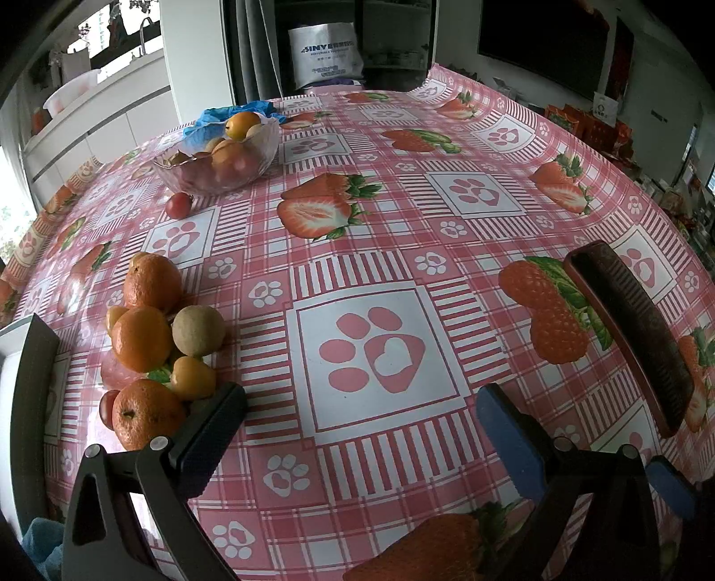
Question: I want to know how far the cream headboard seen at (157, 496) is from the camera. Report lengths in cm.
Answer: No cream headboard visible

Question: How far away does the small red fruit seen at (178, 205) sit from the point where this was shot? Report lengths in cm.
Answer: 18.3

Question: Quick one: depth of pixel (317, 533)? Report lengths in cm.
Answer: 7.9

